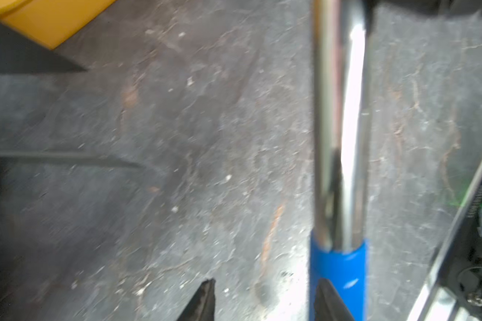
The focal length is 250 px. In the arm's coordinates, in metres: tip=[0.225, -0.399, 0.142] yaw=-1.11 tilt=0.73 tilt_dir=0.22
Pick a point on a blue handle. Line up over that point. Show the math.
Blue handle: pixel (333, 266)
Spot straight below the gripper: (233, 255)
Gap right in the image ≈ 0.026 m
Gap up in the image ≈ 0.012 m (as if seen from straight overhead; perspective puts the point's pixel below the landing spot)
Image right, in the arm's axes = (cos(yaw), sin(yaw)) = (cos(-1.11), sin(-1.11)) = (0.445, -0.896)
Image up, in the arm's axes = (-sin(yaw), cos(yaw)) = (0.896, 0.445)
Move = gap right × image right + gap up × image up = 0.026 × (0.445, -0.896) + 0.012 × (0.896, 0.445) = (0.022, -0.018) m
New position = tip + move = (0.225, -0.399) + (0.022, -0.018) = (0.247, -0.417) m
Distance to move = √(0.022² + (-0.018)²) = 0.028 m
Lined up before the move (within 0.02 m)? 0.028 ≥ 0.02, so no
